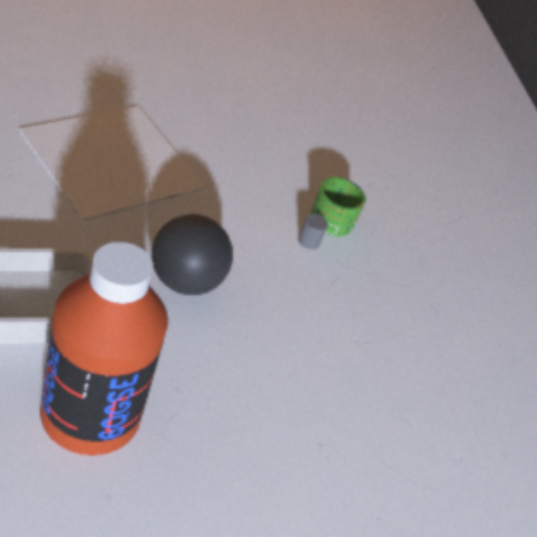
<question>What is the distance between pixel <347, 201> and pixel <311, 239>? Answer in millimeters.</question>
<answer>62 millimeters.</answer>
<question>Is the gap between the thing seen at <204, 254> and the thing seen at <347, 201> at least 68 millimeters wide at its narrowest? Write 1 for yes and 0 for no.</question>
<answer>1</answer>
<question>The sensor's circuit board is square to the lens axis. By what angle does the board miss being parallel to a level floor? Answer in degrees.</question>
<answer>46°.</answer>
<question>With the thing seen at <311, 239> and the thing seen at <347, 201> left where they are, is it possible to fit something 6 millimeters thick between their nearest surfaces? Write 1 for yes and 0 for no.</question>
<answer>1</answer>
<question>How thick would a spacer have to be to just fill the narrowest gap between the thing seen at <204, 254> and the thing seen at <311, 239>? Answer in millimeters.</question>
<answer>79 millimeters.</answer>
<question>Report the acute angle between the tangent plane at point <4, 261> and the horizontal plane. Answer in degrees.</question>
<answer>88°.</answer>
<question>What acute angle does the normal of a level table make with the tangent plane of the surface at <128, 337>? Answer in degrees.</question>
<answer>33°.</answer>
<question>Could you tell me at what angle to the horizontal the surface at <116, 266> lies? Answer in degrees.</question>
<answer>0°.</answer>
